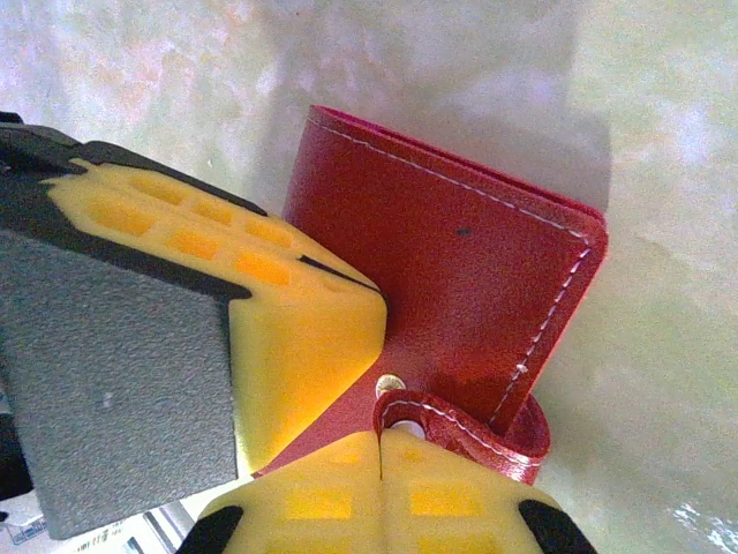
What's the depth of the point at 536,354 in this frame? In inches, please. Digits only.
3.2
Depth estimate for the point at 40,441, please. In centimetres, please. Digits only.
6.6
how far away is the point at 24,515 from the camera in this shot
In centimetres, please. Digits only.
8.1
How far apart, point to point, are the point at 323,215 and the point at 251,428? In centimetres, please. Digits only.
5.3
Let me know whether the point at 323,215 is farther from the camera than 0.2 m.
No.
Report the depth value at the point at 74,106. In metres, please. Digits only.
0.206
